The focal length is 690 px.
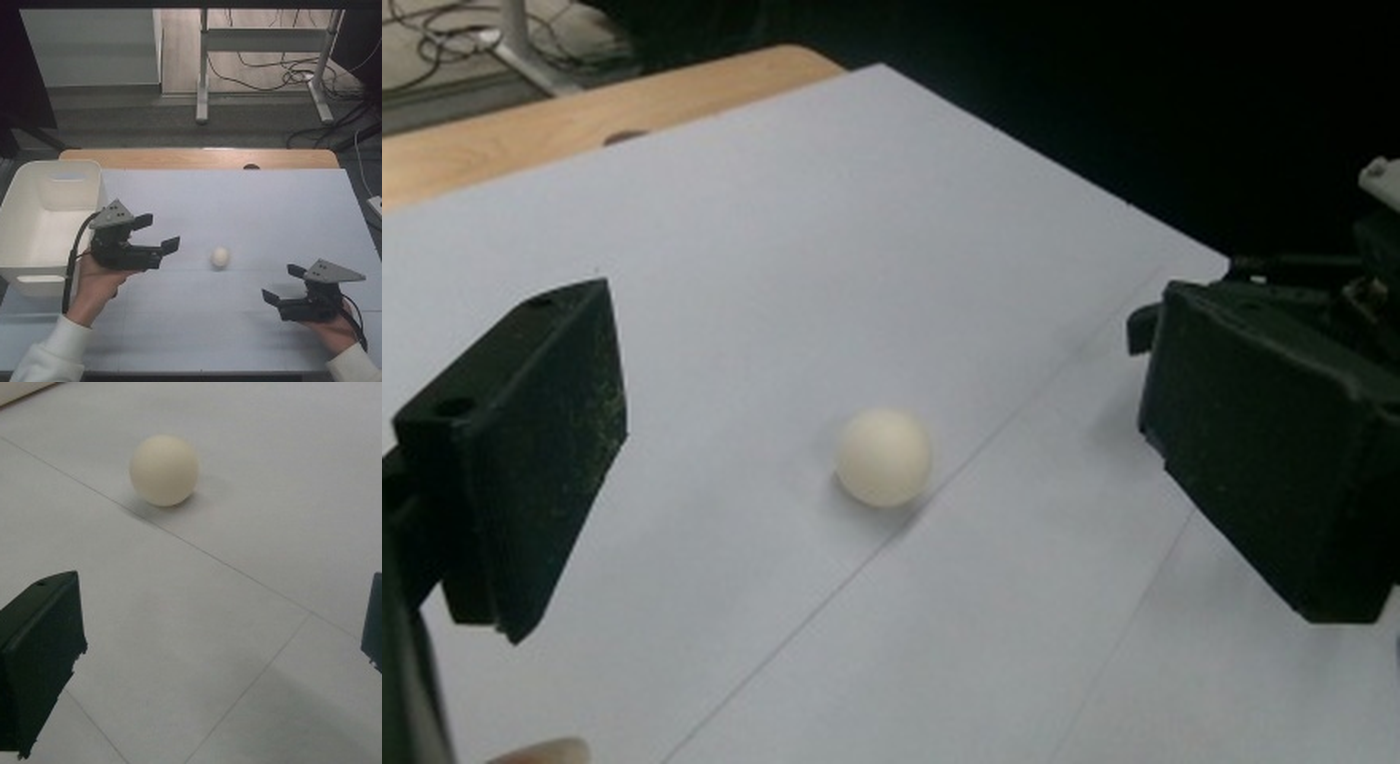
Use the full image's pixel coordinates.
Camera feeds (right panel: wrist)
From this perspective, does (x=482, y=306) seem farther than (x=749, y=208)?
No

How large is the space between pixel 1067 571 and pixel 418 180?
0.422 m

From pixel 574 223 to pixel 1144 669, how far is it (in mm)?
347

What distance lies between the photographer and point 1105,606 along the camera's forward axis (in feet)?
0.951

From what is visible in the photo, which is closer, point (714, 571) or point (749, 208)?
point (714, 571)

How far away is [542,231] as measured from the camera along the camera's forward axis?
354 mm

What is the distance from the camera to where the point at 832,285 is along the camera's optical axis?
0.387 metres

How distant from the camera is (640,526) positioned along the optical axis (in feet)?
0.838

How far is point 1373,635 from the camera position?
0.316 metres

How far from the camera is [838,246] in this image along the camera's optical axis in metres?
0.414

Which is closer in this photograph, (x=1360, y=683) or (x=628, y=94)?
(x=1360, y=683)

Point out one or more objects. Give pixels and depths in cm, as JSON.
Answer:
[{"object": "ball", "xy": [883, 457], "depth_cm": 26.7}]

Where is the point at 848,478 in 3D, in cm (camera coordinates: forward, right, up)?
(27.4, -1.8, -3.9)

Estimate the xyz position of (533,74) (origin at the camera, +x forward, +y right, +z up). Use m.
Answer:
(1.758, -0.951, 0.816)

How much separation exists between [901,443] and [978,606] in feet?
0.231

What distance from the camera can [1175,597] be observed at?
303mm

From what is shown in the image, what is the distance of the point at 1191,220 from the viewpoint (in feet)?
3.756

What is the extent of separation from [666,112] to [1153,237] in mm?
377
